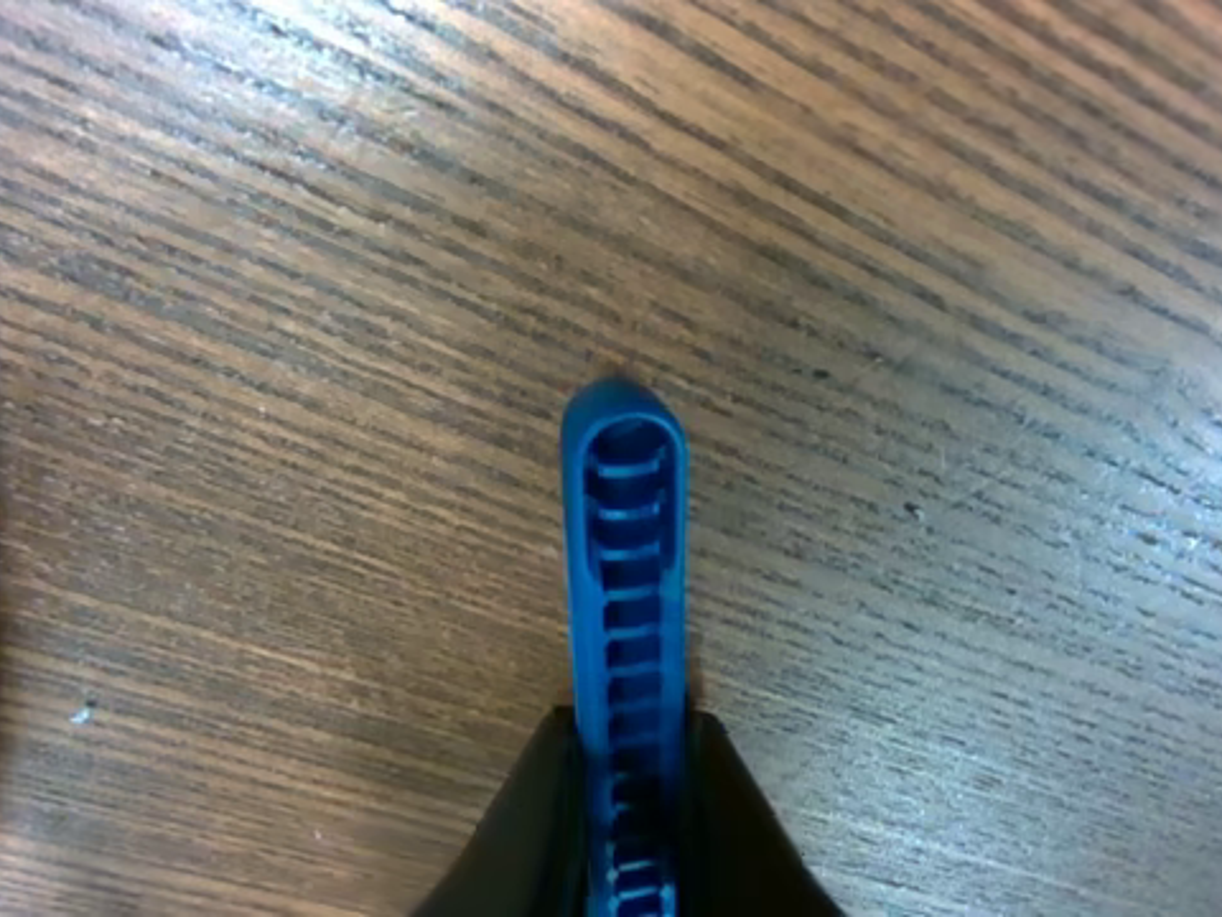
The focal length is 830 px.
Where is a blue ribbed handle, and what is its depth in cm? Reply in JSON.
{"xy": [625, 454], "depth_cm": 8.0}
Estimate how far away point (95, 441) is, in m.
0.081
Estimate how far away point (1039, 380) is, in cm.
8.4
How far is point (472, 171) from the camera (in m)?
0.074
